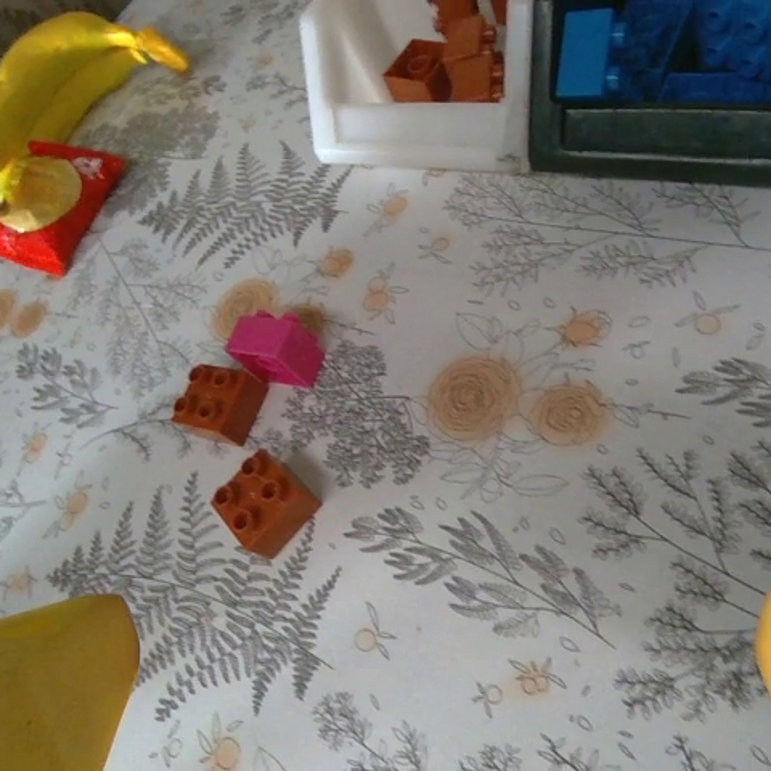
The lateral shift required before the jaws line up with the red-and-yellow square toy @ (x=47, y=206) is 26.1 centimetres to the left.
The side-to-side move that centers the gripper on the pink brick @ (x=277, y=347) is 7.1 centimetres to the left.
The approach depth from the fingertips to the red-and-yellow square toy @ (x=47, y=206) is about 35.9 centimetres.
In this image, the depth of the pink brick @ (x=277, y=347) is roughly 27.5 centimetres.
